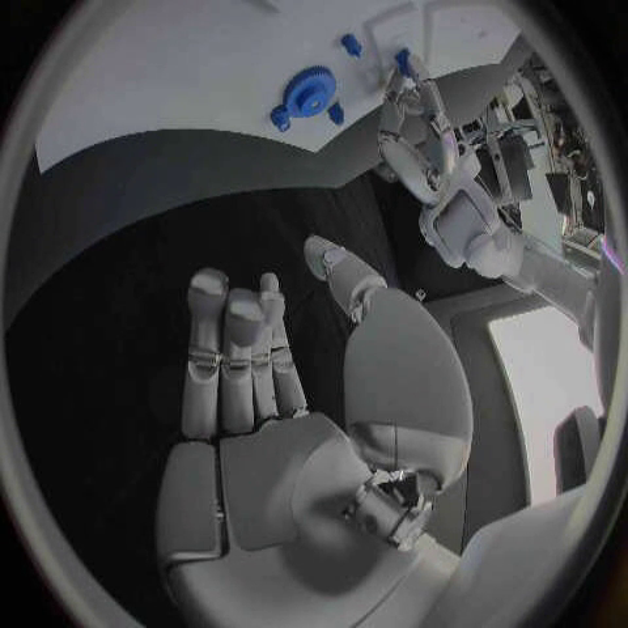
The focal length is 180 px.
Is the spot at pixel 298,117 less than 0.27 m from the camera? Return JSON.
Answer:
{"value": true}
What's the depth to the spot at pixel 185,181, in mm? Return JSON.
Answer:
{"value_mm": 179}
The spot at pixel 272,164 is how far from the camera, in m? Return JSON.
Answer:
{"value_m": 0.285}
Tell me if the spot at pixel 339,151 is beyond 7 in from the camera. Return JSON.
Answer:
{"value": true}
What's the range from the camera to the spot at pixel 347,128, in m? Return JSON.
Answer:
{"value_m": 0.266}
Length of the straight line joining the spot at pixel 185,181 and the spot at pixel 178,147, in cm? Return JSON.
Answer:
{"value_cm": 6.5}
